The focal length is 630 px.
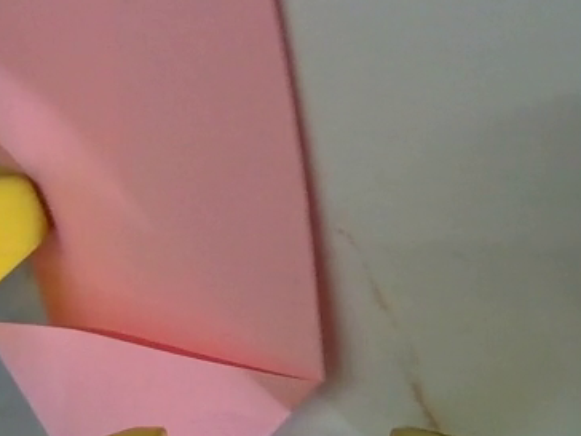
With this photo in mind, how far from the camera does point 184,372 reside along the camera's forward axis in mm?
127

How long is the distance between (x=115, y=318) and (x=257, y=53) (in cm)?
8.0

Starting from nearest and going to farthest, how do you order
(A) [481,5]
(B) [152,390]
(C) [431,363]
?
(A) [481,5], (C) [431,363], (B) [152,390]

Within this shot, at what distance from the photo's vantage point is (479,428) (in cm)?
8.3

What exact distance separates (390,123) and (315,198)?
17 millimetres

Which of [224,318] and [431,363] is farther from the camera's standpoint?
[224,318]

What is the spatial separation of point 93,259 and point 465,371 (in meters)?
0.086

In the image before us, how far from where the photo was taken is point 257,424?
0.383 feet

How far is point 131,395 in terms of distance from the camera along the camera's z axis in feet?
0.483

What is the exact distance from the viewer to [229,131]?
9.2cm

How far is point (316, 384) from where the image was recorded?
0.101 m

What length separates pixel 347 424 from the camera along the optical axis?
101mm

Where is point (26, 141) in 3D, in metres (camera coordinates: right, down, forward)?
(-0.057, -0.017, 0.134)

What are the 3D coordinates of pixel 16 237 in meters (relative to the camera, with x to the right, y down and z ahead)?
(-0.059, 0.004, 0.133)

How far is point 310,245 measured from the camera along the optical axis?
90 mm

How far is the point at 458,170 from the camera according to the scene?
7.1 cm

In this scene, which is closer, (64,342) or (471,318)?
(471,318)

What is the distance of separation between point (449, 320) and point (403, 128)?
2.5 cm

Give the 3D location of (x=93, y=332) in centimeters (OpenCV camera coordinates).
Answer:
(-4.7, 2.8, 14.8)

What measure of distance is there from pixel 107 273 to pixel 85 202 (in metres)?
0.016

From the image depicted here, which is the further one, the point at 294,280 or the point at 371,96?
the point at 294,280

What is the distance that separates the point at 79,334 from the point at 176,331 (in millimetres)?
43

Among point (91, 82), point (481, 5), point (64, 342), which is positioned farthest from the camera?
point (64, 342)
